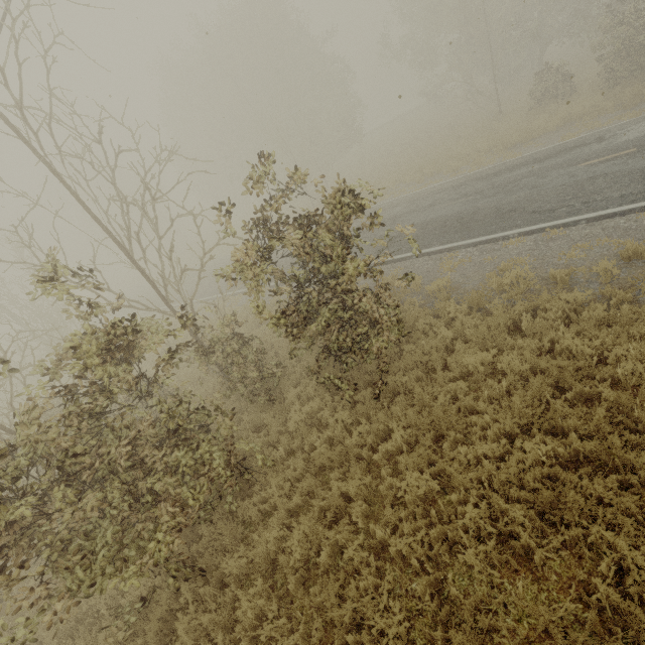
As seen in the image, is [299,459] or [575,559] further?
[299,459]

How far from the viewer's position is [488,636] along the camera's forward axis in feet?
13.4

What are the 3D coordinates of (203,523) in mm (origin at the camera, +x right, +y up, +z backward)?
(-2333, -3928, -6301)

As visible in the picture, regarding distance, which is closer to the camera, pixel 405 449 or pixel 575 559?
pixel 575 559

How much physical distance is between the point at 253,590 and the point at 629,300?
906 cm

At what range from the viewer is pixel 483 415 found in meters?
6.25

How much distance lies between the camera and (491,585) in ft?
14.5

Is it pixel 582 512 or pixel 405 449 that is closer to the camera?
pixel 582 512

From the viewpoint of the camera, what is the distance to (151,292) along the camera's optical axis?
3019cm

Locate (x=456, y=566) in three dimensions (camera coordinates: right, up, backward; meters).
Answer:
(1.92, -3.51, -4.63)

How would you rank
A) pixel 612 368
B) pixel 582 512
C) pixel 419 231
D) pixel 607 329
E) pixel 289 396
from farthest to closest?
1. pixel 419 231
2. pixel 289 396
3. pixel 607 329
4. pixel 612 368
5. pixel 582 512

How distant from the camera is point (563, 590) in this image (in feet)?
13.4

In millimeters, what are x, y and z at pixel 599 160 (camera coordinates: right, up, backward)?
(9423, 5509, -10984)

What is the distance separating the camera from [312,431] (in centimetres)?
811

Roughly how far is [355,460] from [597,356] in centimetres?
514

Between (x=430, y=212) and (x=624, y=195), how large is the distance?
21.4 ft

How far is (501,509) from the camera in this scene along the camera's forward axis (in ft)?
16.0

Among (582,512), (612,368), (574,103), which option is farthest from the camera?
(574,103)

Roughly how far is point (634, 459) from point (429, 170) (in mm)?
18171

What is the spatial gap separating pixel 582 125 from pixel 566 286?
12.3 metres

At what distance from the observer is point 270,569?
594cm

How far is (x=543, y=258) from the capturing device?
886 centimetres
